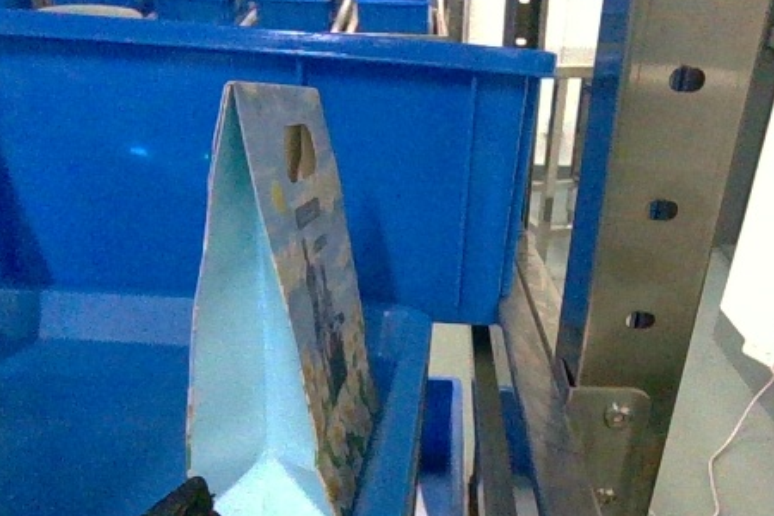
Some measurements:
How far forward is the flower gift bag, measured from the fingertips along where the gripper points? roughly 15.2 centimeters
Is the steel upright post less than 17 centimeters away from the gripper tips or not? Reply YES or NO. NO
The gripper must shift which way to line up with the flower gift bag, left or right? left
